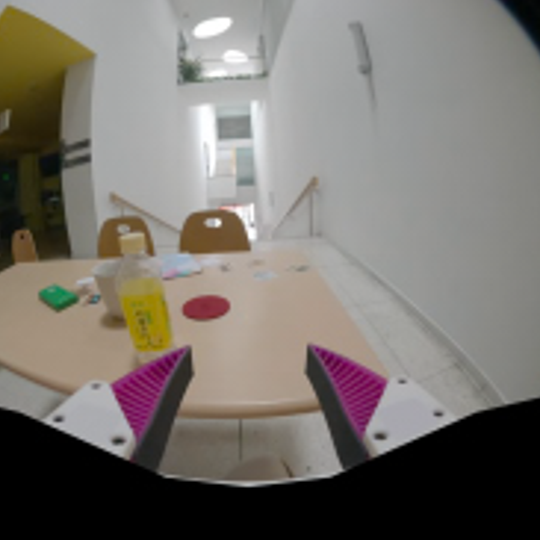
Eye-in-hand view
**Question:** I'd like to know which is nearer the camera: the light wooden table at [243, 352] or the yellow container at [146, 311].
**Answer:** The yellow container.

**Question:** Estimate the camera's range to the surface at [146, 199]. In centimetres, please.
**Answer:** 400.6 cm.

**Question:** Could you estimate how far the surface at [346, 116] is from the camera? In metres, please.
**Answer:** 2.305 m.

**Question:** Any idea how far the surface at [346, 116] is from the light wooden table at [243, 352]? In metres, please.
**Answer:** 2.753 m.

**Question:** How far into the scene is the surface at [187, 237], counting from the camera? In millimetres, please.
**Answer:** 1206 mm.

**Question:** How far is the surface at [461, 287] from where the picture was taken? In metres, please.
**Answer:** 1.227 m.

